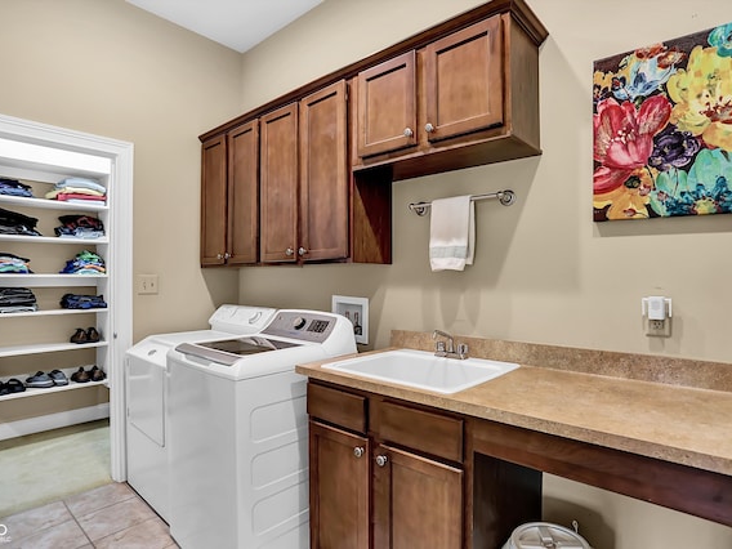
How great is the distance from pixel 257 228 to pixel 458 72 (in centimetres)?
147

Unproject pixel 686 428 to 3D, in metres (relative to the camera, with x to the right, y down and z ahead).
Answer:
(0.77, 0.37, 1.01)

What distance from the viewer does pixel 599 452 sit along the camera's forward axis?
1.02 metres

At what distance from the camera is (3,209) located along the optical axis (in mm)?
3206

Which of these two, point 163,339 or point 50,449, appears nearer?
point 163,339

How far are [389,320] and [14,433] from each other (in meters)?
3.07

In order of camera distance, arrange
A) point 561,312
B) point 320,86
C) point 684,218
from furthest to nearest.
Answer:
point 320,86 > point 561,312 > point 684,218

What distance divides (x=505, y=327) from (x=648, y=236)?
64cm

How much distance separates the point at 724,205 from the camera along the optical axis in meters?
1.30

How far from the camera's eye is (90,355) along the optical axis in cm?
382

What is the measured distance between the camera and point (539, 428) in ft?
3.60

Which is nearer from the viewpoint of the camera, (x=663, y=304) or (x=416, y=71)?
(x=663, y=304)

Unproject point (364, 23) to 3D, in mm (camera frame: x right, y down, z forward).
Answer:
(-8, -1408, 2426)

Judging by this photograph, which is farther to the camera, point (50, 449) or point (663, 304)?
point (50, 449)

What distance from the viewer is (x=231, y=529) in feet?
5.56

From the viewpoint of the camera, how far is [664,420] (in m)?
1.06

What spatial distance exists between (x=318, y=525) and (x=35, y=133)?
247cm

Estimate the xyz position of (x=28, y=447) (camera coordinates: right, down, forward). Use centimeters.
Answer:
(-238, 122, 315)

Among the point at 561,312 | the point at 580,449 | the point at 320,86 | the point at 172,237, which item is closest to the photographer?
the point at 580,449

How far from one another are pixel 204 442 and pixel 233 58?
2769 millimetres

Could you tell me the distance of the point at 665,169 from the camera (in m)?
1.41

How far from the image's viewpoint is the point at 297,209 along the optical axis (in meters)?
2.32

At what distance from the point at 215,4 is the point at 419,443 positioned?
284 cm
